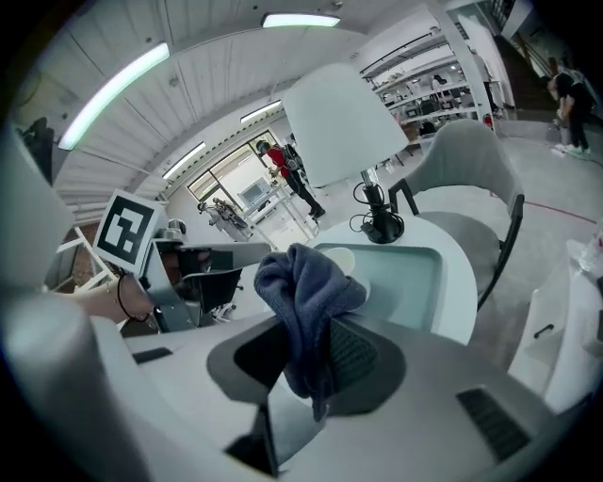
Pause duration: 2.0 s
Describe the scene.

A gripper holds a bunched cloth near a round table with a tray and a lamp on it. A chair stands beside the table, and the large room behind has shelves, ceiling lights and a few people. A black-and-white square marker is visible on the left.

Say the depth of the spot at <227, 179>.

Around 4.04 metres.

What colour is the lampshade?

The lampshade is white.

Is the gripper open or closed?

Closed on a cloth.

whether the bunched cloth @ <303, 277> is farther from the viewer than the spot at <193, 170>
Return a boolean.

False

Where along the depth axis is the spot at <311, 118>, counting from the camera?

Around 0.18 metres.

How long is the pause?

The pause is 2.0 s long.

